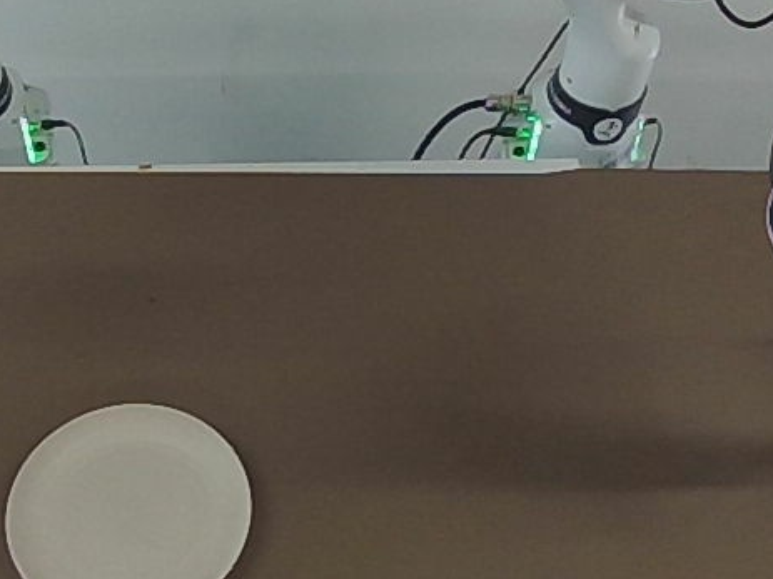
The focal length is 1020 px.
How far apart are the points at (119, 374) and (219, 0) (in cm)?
94.8
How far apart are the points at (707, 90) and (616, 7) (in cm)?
93.0
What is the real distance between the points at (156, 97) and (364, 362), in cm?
104.6
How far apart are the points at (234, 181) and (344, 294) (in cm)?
21.9
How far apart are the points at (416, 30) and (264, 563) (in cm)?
122.0
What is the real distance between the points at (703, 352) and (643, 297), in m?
0.09
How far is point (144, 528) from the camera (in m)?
0.96
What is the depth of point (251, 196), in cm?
122.4
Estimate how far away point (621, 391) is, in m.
1.07
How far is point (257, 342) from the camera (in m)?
1.10
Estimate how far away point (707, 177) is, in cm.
124.5
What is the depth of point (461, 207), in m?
1.22
